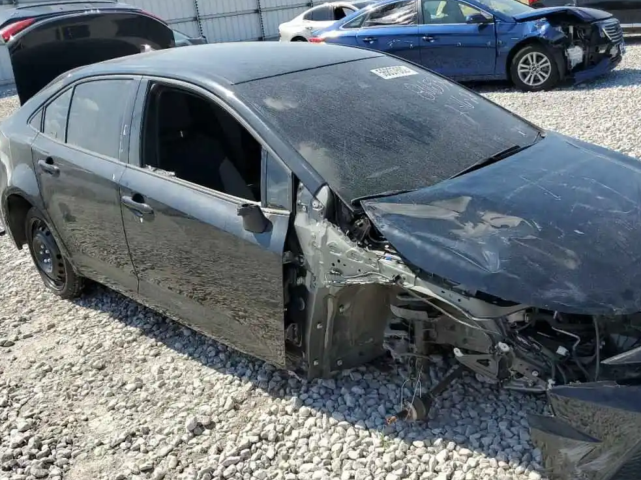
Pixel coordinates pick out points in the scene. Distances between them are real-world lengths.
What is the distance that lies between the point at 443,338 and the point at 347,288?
470 mm

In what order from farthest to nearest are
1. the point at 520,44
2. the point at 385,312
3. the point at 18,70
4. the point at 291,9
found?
the point at 291,9 → the point at 520,44 → the point at 18,70 → the point at 385,312

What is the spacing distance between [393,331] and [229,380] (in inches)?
41.4

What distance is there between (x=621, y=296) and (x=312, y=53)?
233cm

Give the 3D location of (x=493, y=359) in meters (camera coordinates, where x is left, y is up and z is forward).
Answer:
(-0.70, -0.48, 2.67)

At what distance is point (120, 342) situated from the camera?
4.16 meters

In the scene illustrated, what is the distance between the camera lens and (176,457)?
306 cm

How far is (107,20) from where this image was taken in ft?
22.4

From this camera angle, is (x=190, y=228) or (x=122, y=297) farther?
(x=122, y=297)

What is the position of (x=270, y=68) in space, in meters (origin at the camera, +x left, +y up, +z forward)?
(0.27, 0.92, 3.59)

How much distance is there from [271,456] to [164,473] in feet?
1.56

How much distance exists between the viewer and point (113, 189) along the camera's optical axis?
3736 mm

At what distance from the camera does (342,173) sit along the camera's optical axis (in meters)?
2.95

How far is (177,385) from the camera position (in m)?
3.63

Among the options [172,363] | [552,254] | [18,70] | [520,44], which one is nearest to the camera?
[552,254]

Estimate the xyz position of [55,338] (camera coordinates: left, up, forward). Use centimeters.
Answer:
(170, -64, 432)

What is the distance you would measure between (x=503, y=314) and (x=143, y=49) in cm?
601

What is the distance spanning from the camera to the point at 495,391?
10.5 ft

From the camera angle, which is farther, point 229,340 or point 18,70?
point 18,70

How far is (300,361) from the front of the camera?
3.13 metres

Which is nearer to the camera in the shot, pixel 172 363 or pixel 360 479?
pixel 360 479

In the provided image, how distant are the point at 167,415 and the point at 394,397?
1.15m

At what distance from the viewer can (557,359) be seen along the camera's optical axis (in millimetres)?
2502
